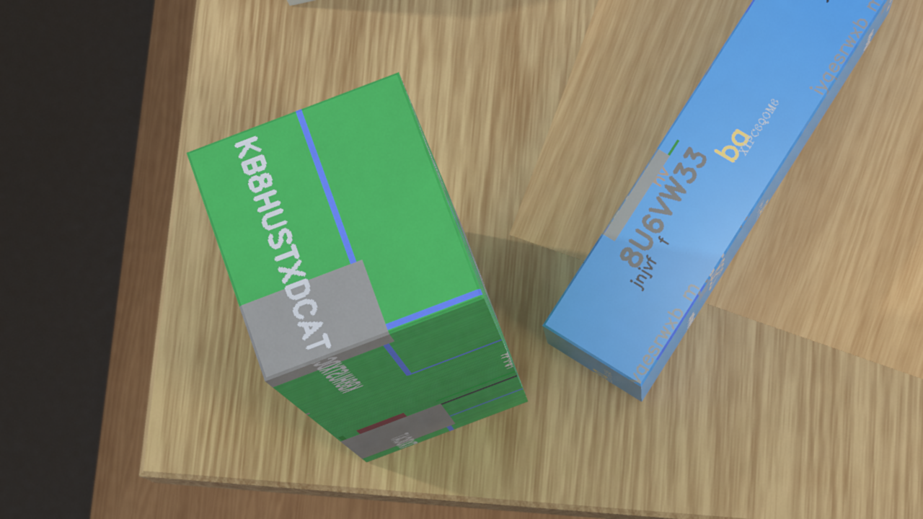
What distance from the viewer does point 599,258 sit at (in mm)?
715

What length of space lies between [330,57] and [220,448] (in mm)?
161

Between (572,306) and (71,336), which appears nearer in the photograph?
(572,306)

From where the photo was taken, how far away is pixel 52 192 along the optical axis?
1342 mm

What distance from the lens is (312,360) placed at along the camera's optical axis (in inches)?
21.66

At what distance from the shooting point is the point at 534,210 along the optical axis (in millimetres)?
762

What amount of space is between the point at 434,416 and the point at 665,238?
0.106 metres

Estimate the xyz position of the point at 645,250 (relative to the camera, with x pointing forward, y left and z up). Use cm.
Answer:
(71.4, -6.7, 0.3)

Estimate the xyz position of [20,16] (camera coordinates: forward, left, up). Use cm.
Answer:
(125.6, 28.1, 15.5)

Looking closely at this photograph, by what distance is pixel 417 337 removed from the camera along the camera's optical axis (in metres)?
0.567

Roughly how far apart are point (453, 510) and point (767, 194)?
2.511 feet

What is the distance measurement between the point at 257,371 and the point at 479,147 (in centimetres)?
12.2

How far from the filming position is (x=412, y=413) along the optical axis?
2.235ft

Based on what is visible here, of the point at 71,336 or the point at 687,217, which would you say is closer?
the point at 687,217

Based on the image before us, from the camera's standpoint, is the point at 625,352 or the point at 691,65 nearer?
the point at 625,352

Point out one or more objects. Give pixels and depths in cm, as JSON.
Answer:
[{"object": "box", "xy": [357, 272], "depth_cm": 55.4}]

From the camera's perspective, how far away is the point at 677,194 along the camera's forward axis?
28.26 inches

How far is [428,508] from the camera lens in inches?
57.42
